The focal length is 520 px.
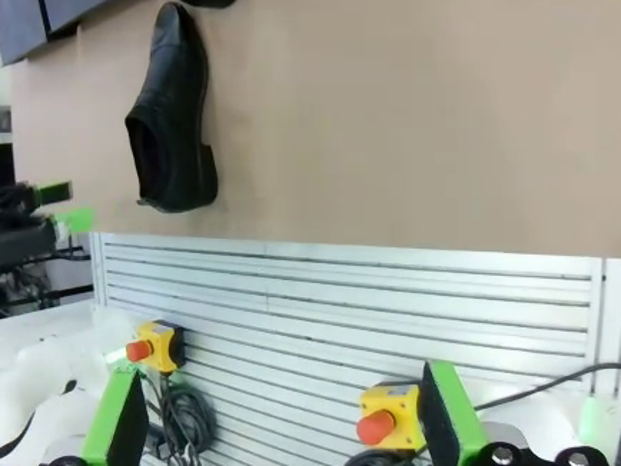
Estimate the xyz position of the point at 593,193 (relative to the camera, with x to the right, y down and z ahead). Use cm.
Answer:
(24.0, -3.3, 39.4)

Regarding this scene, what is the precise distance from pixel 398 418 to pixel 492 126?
14.93 inches

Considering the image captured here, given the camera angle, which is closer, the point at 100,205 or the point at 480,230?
the point at 480,230

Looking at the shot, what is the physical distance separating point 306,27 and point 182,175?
0.726 ft

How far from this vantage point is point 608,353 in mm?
515

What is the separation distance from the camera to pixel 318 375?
0.770 meters

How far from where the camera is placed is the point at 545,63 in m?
0.400

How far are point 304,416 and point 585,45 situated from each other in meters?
0.664

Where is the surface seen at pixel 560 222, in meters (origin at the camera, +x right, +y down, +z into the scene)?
(0.217, -0.009, 0.415)

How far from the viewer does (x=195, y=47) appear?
2.019ft

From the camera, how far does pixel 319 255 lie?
0.739 m

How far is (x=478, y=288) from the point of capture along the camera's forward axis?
0.605 metres

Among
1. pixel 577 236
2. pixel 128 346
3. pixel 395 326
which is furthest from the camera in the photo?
pixel 128 346

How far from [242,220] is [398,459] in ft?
1.309

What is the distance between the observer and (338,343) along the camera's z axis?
29.14 inches

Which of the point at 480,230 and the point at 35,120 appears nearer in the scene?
the point at 480,230

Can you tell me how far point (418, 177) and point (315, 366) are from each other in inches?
15.44

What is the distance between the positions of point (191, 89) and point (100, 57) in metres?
0.275

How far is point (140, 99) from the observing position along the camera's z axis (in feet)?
1.897

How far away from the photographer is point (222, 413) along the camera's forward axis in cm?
91.7

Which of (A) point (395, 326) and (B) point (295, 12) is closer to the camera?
(B) point (295, 12)

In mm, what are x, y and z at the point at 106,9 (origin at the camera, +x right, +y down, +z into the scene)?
(-325, -364, 739)

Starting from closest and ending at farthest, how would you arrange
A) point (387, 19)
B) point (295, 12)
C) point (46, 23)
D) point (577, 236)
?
point (577, 236)
point (387, 19)
point (295, 12)
point (46, 23)
